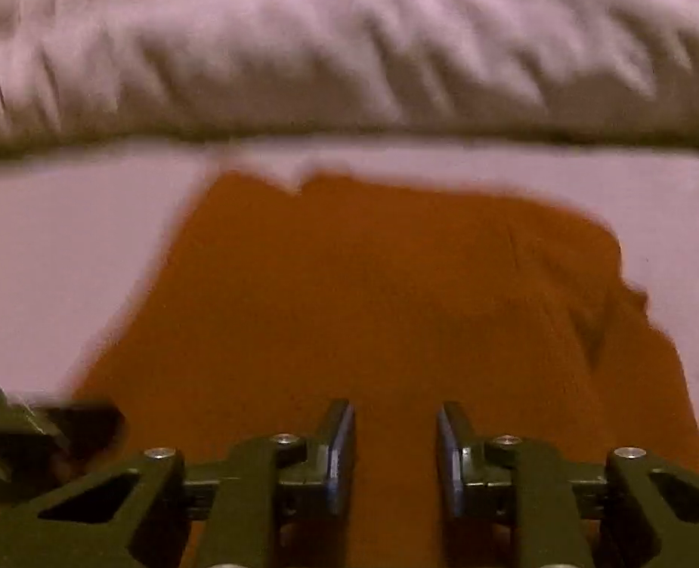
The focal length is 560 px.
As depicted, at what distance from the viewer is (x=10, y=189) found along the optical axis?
516 millimetres

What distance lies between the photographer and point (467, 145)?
429 millimetres

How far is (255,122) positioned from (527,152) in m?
0.24

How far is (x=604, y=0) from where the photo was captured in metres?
0.36

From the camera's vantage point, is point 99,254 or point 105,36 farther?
point 105,36

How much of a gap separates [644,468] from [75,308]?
338 millimetres

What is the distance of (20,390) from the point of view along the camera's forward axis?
27.6cm

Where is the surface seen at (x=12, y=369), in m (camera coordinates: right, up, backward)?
(-0.202, -0.051, -0.291)

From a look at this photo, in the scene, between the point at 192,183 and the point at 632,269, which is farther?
the point at 192,183

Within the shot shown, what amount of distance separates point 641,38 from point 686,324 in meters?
0.24

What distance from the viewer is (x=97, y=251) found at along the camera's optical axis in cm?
38.4

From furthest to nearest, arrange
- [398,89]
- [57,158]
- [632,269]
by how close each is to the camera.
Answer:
[57,158], [398,89], [632,269]

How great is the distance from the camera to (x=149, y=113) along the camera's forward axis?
0.52 metres

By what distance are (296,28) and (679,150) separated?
12.89 inches

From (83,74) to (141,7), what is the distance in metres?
0.09

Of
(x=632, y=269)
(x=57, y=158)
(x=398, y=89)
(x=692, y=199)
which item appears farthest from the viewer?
(x=57, y=158)

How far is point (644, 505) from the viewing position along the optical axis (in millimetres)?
68

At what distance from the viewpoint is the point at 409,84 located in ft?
1.39

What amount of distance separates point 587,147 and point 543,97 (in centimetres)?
5.3

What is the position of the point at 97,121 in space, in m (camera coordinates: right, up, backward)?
(-0.267, 0.168, -0.534)

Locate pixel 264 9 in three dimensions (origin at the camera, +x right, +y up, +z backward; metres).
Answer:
(-0.079, 0.245, -0.459)

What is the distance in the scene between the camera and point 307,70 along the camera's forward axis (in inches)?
17.33

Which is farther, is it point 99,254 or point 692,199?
point 99,254
